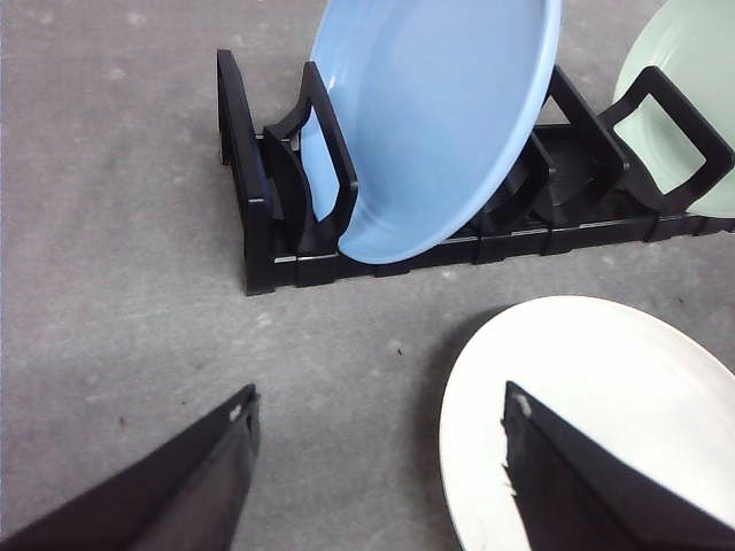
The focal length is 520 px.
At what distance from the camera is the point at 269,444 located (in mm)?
260

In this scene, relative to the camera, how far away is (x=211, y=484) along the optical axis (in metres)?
0.094

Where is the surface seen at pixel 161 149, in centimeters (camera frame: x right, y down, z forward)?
(-15.0, -8.5, 35.5)

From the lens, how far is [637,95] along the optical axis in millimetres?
417

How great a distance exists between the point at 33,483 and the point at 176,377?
73 mm

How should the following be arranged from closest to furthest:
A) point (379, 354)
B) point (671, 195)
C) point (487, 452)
point (487, 452) < point (379, 354) < point (671, 195)

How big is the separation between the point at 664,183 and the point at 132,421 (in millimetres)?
399

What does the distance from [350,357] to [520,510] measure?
0.191 m

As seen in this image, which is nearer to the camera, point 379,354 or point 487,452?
point 487,452

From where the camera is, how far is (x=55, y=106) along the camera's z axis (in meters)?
0.358

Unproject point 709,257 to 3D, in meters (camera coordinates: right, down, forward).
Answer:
(0.256, -0.014, 0.411)

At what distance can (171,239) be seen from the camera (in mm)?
316

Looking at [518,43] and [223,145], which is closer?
[518,43]

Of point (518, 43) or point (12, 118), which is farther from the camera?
point (12, 118)

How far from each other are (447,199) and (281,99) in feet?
0.710

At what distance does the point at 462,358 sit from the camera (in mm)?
286

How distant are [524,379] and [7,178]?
332mm

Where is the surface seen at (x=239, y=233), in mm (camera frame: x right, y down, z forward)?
(-90, -26, 329)

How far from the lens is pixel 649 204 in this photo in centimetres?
39.4

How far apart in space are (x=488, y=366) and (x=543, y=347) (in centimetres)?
4.3

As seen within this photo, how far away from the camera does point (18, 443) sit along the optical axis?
0.236m

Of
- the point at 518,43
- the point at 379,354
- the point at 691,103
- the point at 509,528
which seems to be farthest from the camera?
the point at 691,103

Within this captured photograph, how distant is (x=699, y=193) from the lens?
37.9 centimetres
